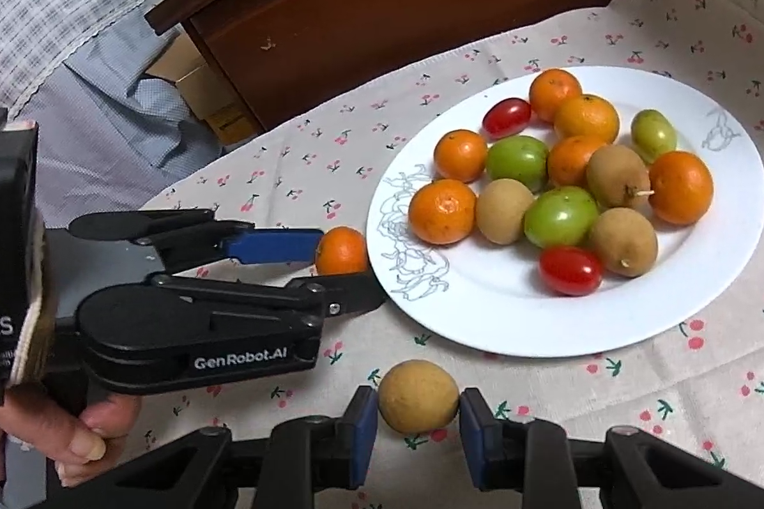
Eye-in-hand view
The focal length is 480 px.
Starting a slow upward pan at the bottom of the picture, which would a viewer see before the other: the orange at x=441, y=209 or the cherry tomato at x=508, y=117?
Answer: the orange
Suppose the photo fades out column by column, beginning on the right. Is the cherry tomato at x=508, y=117 gone before the middle of the picture?
Answer: yes
Suppose the image is rotated 180 degrees. Which of the orange at x=441, y=209 or the cherry tomato at x=508, y=117 would end up nearer the bottom edge?
Answer: the cherry tomato
Moving sideways at a steady speed, the cherry tomato at x=508, y=117 would exit the picture slowest by heading which way, right or left?
Answer: left
